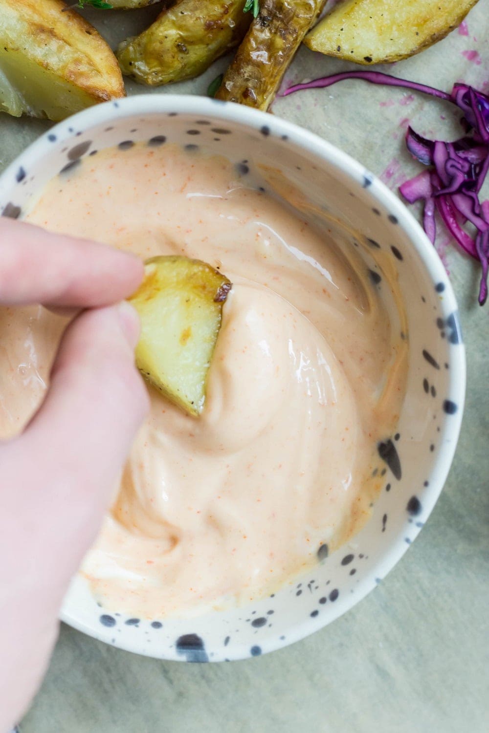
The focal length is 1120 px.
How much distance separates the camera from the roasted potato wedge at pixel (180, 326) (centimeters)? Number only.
28
